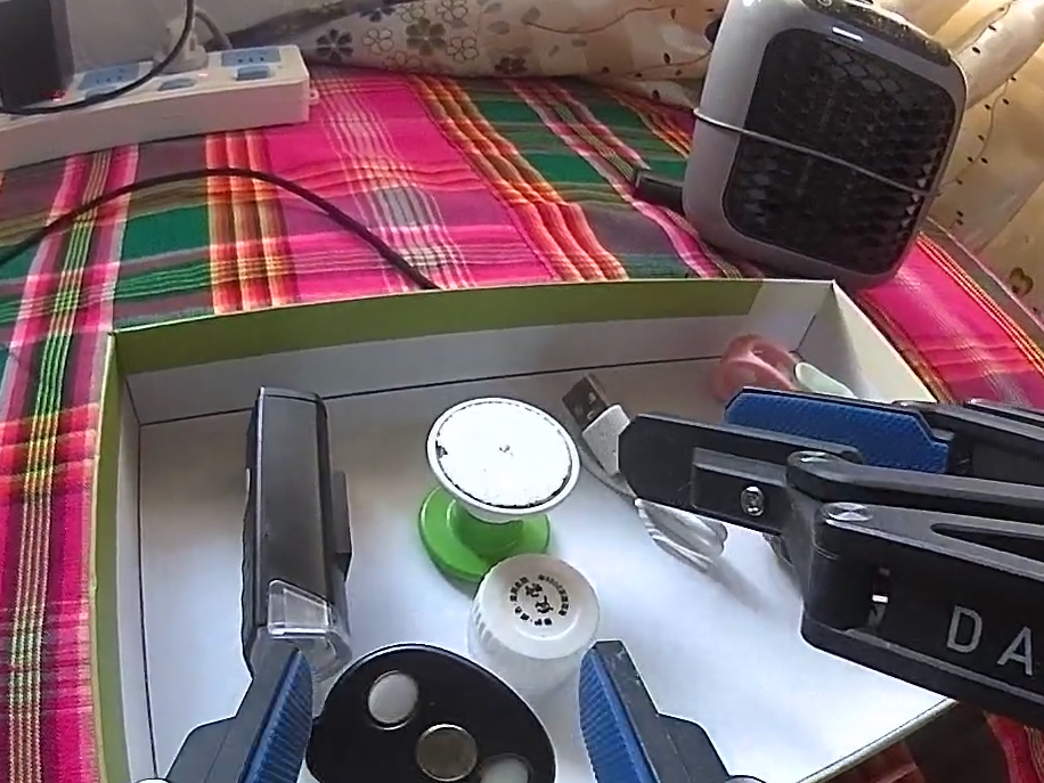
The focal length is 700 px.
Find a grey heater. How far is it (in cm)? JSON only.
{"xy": [821, 147], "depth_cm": 23.8}
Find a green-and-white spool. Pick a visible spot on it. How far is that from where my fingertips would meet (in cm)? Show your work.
Where the fingertips would meet: at (442, 665), depth ≈ 13.1 cm
Green-and-white spool: at (502, 472), depth ≈ 15.2 cm
Forward = object depth − fingertip depth = 15.2 − 13.1 = 2.1 cm
Right of the fingertips ≈ 1.3 cm
Down from the fingertips ≈ -3.7 cm
Total distance = √(forward² + right² + down²) = √(2.1² + 1.3² + (-3.7)²) = 4.4 cm
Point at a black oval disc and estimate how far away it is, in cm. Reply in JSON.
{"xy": [433, 763], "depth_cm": 12.0}
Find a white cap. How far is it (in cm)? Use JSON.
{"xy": [536, 603], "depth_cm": 14.8}
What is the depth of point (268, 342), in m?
0.181
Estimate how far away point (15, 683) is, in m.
0.140
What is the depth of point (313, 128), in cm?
33.4
